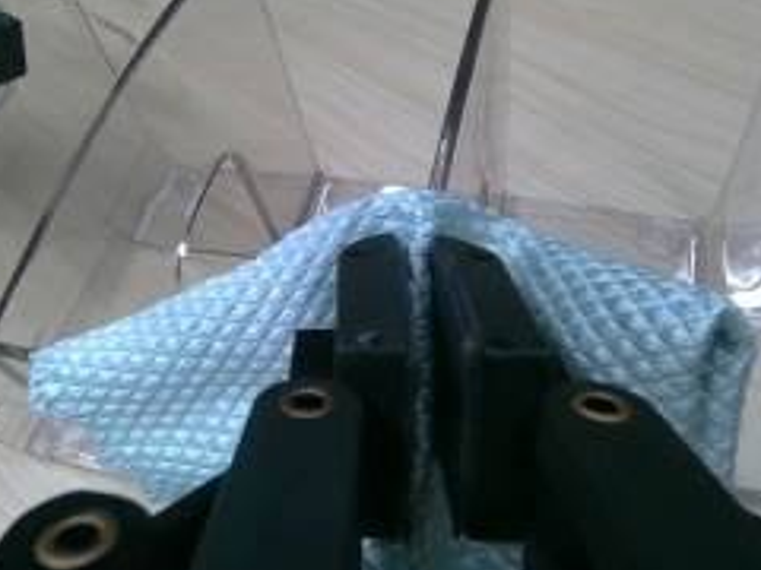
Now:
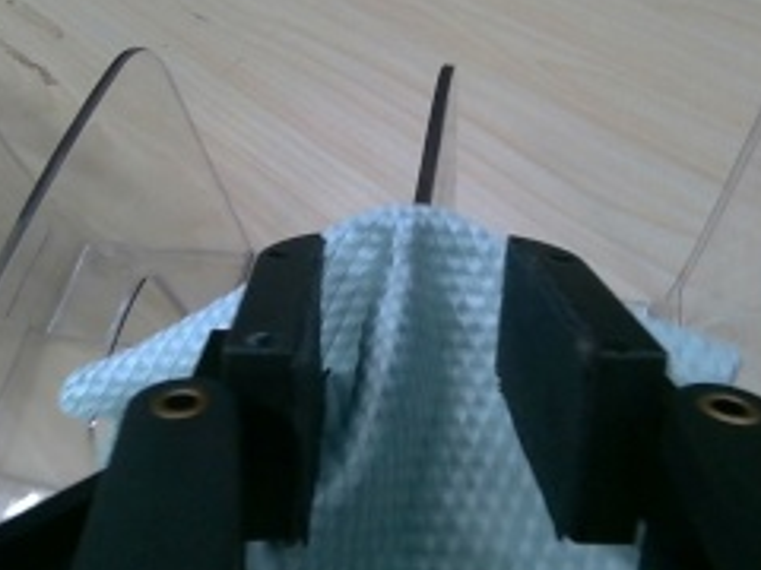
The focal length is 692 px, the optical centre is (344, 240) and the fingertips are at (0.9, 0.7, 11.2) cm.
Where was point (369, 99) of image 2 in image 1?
[425, 46]
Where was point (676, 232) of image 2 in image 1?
[719, 147]
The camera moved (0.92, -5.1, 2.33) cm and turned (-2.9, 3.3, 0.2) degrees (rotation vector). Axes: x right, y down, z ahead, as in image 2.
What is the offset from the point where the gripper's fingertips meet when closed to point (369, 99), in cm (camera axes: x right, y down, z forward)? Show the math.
Match in image 1: (425, 46)
Lens distortion: small
With the camera's turn undone = (425, 46) rotated by (2.9, -3.3, -0.2) degrees = (385, 9)
Disparity in y = 9 - 99 = -90 px
Pixels from centre = 9 - 240 = -231 px
Depth = (focal length * move down - pixels from centre * move ahead) / disparity = (692 * (-5.1) - (-231) * 2.33) / (-90) = (-3529.2 - (-538.23)) / (-90) = -2990.97 / (-90) = 33.2 cm
Right of the camera = (x - centre x) * depth / focal length = (369 - 344) * 33.2 / 692 = 1.2 cm
Down from the camera = (y - centre y) * depth / focal length = (99 - 240) * 33.2 / 692 = -6.8 cm
Offset = (right, down, depth) - fingertips = (1.2, -6.8, 33.2) - (0.9, 0.7, 11.2) = (0.3, -7.5, 22.0) cm
Would closing now pinch that exact spot? no
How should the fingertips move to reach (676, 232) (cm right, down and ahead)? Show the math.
Match in image 1: (719, 147)
Lens distortion: small
With the camera's turn undone = (719, 147) rotated by (2.9, -3.3, -0.2) degrees = (671, 113)
Disparity in y = 113 - 232 = -119 px
Pixels from centre = 113 - 240 = -127 px
Depth = (focal length * move down - pixels from centre * move ahead) / disparity = (692 * (-5.1) - (-127) * 2.33) / (-119) = (-3529.2 - (-295.91)) / (-119) = -3233.29 / (-119) = 27.2 cm
Right of the camera = (x - centre x) * depth / focal length = (676 - 344) * 27.2 / 692 = 13.0 cm
Down from the camera = (y - centre y) * depth / focal length = (232 - 240) * 27.2 / 692 = -0.3 cm
Offset = (right, down, depth) - fingertips = (13.0, -0.3, 27.2) - (0.9, 0.7, 11.2) = (12.1, -1.0, 16.0) cm
Would closing now pinch that exact spot? no
